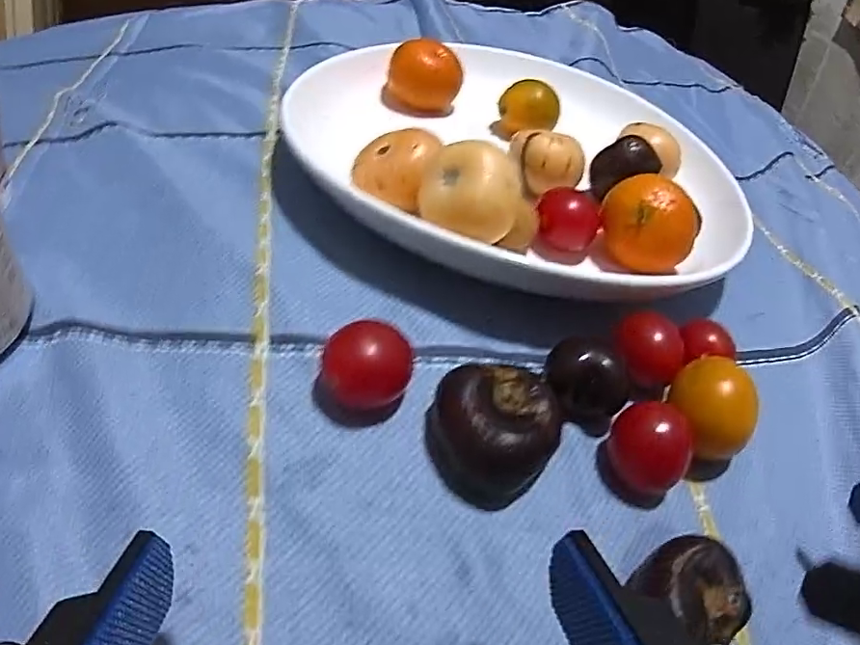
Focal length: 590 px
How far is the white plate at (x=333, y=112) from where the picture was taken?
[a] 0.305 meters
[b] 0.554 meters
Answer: a
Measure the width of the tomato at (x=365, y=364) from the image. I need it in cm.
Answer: 2.9 centimeters.
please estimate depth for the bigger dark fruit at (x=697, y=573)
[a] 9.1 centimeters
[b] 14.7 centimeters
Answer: b
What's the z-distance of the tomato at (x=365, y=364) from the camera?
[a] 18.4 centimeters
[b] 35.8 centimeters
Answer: a
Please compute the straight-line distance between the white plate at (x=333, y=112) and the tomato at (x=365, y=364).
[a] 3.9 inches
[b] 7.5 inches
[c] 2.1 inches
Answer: b
